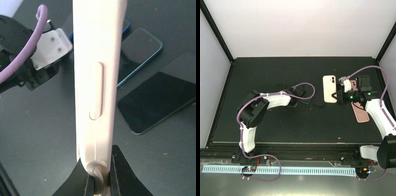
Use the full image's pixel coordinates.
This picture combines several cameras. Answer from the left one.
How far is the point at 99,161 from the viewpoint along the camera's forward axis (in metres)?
0.064

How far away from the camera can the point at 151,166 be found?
0.757ft

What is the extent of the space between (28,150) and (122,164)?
0.345 m

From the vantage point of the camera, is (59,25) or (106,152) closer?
(106,152)

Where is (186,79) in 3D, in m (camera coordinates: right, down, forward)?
(0.134, -0.027, 0.241)

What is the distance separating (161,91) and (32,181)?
30.7cm

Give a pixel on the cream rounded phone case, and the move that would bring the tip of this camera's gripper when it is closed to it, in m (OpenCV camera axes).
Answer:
[96,81], offset (-0.003, -0.039, -0.042)

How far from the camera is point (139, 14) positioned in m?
0.333

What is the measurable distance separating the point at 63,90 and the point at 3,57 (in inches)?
7.45

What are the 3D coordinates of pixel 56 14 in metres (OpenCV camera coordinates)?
(-0.127, -0.256, 0.485)

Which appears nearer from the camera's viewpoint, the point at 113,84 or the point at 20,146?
the point at 113,84

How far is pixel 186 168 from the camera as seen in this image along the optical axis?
21.0cm

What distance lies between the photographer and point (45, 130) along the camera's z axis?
1.158 feet

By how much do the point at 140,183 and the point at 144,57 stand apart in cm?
26.1

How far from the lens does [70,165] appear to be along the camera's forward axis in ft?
0.966

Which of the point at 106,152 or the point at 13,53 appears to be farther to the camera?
the point at 13,53

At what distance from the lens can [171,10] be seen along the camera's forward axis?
300mm

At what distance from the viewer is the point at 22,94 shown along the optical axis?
434 millimetres
